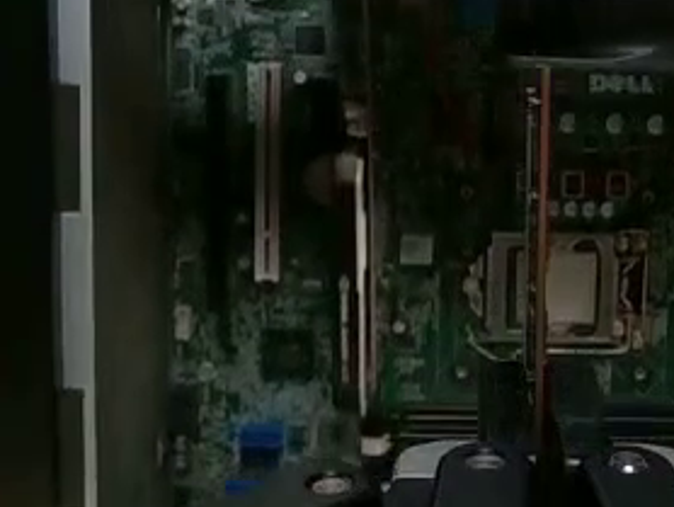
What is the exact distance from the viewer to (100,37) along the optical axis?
0.249 metres

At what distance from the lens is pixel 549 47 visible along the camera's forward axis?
0.780 ft

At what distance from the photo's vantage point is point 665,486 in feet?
0.373

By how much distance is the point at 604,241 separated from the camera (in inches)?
15.10

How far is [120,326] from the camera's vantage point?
0.293 meters

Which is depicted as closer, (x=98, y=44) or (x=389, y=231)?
(x=98, y=44)

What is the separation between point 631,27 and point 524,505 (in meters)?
0.159

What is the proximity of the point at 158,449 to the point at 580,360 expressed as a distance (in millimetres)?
171

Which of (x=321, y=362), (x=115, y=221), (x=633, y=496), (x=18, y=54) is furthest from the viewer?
(x=321, y=362)

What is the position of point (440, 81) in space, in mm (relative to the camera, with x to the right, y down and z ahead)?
(42, -69, 380)

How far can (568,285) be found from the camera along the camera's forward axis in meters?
0.387

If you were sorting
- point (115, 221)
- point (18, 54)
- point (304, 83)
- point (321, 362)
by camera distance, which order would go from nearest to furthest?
point (18, 54) < point (115, 221) < point (304, 83) < point (321, 362)

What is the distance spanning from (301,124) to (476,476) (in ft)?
0.910

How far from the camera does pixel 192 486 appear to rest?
1.387ft

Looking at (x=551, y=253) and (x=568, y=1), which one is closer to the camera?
(x=568, y=1)

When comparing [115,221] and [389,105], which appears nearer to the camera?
[115,221]

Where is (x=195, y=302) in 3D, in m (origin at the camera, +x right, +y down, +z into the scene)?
(-0.056, 0.019, 0.407)

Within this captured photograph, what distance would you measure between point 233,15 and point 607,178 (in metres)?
0.163

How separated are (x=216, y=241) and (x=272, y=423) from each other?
0.080 metres

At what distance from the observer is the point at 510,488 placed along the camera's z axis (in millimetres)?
115

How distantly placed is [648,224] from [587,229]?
0.026 meters

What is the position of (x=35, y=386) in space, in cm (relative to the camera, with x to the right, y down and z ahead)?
(-7.3, 3.2, 25.2)

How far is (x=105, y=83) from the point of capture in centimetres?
25.8
